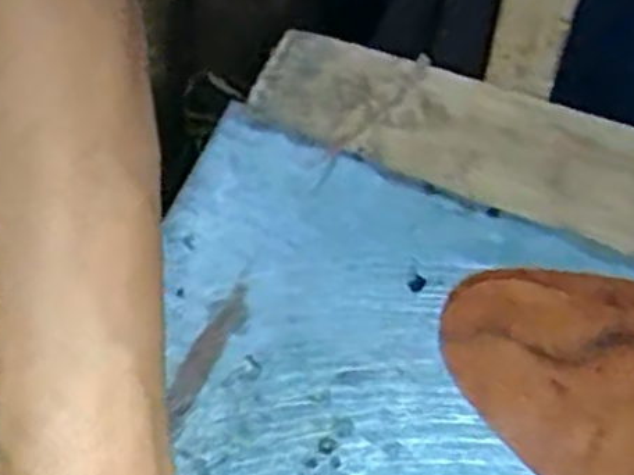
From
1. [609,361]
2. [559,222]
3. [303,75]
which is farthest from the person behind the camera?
[303,75]

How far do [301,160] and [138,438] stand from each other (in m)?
0.243

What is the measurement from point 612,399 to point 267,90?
258mm

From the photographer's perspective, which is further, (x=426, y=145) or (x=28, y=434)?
(x=426, y=145)

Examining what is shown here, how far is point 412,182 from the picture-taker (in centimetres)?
48.8

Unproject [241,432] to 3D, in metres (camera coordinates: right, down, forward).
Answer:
(-0.036, 0.092, 0.425)

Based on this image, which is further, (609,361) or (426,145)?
(426,145)

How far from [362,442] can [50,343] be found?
195 mm

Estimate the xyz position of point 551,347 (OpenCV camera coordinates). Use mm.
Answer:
(113, 53, 438)

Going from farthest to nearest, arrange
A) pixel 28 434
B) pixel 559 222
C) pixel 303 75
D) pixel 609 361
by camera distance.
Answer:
pixel 303 75
pixel 559 222
pixel 609 361
pixel 28 434

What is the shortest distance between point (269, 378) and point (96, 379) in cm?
17.3

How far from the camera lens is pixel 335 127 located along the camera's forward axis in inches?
20.66

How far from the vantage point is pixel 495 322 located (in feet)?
1.466

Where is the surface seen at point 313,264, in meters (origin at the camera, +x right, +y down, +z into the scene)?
(-0.002, 0.014, 0.469)

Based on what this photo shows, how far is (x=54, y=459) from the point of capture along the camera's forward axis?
0.265 metres

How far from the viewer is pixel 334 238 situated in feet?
1.560

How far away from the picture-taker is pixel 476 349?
44.3 centimetres

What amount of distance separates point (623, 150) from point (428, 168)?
0.108m

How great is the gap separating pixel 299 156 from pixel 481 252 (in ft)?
0.361

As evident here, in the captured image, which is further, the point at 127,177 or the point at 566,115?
the point at 566,115

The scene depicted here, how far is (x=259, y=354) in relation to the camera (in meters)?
0.444

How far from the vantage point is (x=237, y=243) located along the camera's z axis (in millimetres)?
472

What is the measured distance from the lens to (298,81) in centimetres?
54.2
